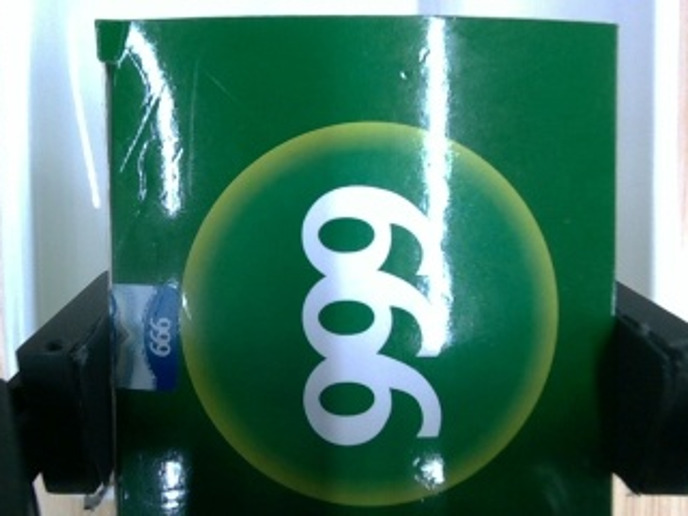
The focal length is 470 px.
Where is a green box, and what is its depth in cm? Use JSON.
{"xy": [362, 160], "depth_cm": 6.8}
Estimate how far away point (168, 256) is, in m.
0.070
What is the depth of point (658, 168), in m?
0.275
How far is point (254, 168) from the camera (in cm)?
6.8
